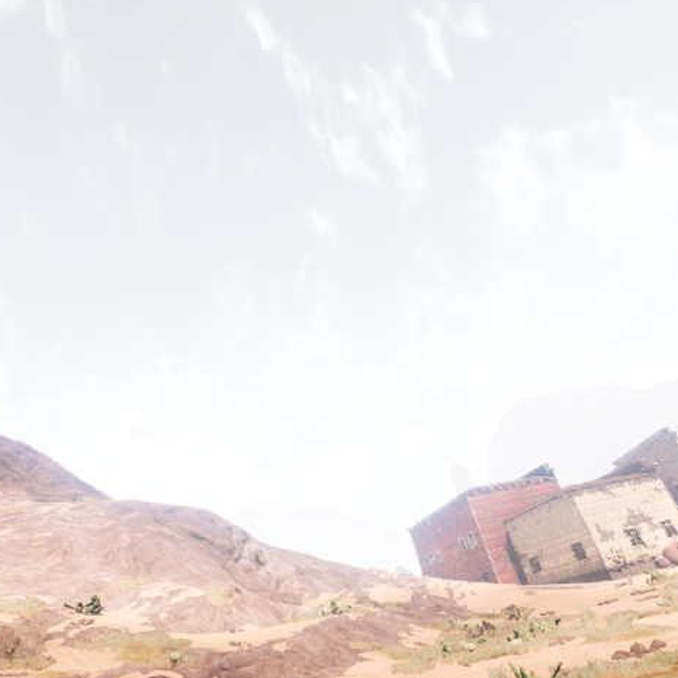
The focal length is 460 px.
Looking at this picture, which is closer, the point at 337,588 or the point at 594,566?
the point at 337,588

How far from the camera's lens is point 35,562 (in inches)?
591

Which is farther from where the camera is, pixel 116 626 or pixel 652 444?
pixel 652 444

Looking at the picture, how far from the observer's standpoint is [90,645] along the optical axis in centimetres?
944

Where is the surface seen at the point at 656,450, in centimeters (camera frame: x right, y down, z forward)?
(3723, 1362, 5426)

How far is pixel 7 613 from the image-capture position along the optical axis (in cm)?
1116

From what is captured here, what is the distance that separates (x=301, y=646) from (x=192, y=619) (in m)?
3.59

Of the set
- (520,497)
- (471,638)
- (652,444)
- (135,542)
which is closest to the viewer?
(471,638)

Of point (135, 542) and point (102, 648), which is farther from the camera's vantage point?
point (135, 542)

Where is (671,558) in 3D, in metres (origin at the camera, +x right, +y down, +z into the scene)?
(25.13, 16.87, 34.13)

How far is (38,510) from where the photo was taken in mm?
20884

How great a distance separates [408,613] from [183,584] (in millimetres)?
10637

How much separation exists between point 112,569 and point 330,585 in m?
14.6

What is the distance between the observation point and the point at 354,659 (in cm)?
1136

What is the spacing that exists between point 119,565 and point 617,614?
15.9 meters

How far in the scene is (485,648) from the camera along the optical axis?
10855 millimetres

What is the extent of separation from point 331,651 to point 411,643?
3.52 meters

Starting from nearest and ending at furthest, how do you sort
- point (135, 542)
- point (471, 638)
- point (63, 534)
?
point (471, 638), point (63, 534), point (135, 542)

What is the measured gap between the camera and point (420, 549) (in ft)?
190

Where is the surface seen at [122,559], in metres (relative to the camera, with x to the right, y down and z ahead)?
(-8.16, 8.42, 16.47)

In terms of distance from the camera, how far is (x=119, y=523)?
19.7m

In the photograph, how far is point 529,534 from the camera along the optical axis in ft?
139

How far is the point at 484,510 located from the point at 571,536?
1074 centimetres
